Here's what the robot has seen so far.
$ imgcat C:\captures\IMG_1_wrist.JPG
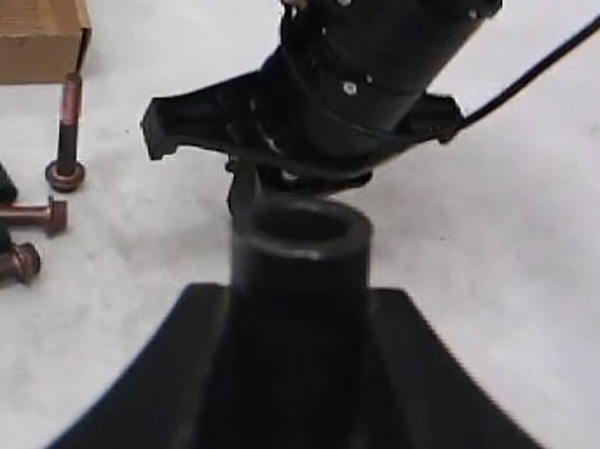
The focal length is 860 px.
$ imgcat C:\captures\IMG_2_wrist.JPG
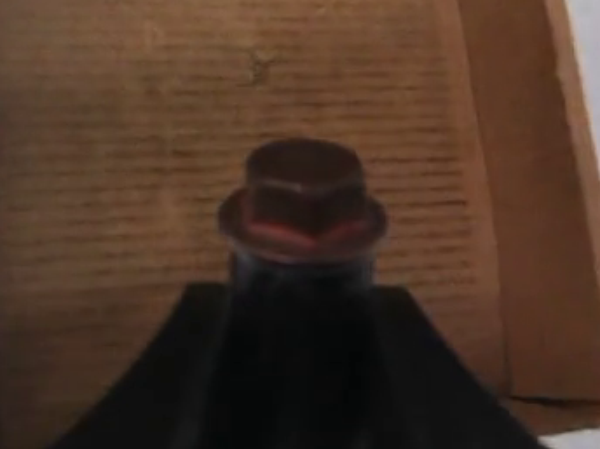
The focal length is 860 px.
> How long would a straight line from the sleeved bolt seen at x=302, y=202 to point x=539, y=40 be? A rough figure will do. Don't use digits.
Fourteen centimetres.
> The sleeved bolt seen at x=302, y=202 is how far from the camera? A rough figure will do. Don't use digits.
Ten centimetres.
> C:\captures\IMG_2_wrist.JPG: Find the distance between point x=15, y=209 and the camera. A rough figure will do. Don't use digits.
Twenty-one centimetres.
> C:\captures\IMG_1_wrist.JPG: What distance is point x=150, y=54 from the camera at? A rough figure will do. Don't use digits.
Fifty-five centimetres.
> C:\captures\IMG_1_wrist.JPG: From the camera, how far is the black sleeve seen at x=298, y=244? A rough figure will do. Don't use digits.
Eleven centimetres.
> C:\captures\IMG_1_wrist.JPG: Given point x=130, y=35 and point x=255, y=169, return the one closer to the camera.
Point x=255, y=169.
